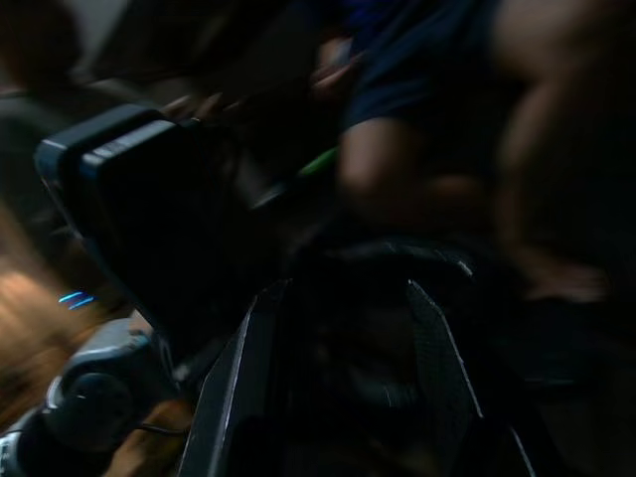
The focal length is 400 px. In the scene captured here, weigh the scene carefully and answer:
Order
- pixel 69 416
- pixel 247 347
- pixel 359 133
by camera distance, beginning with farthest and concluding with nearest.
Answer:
pixel 359 133
pixel 69 416
pixel 247 347

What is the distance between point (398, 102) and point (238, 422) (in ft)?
2.62

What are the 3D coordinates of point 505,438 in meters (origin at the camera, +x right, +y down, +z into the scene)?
(0.030, 0.033, 0.064)

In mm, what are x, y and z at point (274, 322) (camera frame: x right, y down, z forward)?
(-8, 19, 84)

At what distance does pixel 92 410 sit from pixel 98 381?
2.4 centimetres

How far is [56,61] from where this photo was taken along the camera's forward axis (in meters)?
0.89

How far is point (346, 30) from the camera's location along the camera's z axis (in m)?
0.94

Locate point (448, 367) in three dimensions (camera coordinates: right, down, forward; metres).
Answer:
(0.027, 0.027, 0.080)

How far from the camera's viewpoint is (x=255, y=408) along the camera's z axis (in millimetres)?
66

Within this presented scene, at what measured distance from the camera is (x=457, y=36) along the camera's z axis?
69.0 centimetres

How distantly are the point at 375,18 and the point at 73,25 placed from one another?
663 millimetres

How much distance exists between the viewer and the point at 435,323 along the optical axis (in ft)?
0.29

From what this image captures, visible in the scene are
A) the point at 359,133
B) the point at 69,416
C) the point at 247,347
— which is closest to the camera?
the point at 247,347

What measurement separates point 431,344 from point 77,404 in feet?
0.83

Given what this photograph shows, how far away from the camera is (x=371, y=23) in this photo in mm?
829

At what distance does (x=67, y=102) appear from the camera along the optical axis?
87.9cm

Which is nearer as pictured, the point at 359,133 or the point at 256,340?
the point at 256,340

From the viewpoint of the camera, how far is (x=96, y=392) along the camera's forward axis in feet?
0.82

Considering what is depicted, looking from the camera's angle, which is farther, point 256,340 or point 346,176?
point 346,176

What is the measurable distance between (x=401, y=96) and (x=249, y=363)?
0.80 m

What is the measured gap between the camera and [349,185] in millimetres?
801
